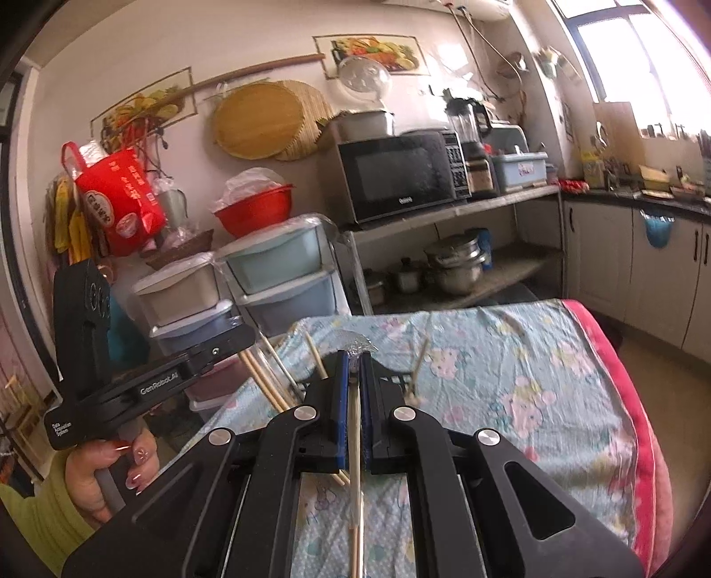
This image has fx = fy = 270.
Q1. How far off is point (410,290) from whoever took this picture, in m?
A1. about 1.156 m

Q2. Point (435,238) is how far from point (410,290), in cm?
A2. about 34.7 cm

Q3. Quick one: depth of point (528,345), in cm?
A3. about 44.6 cm

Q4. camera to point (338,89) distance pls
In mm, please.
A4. about 991 mm

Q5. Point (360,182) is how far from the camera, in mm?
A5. about 788 mm

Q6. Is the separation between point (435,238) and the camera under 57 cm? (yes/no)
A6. no

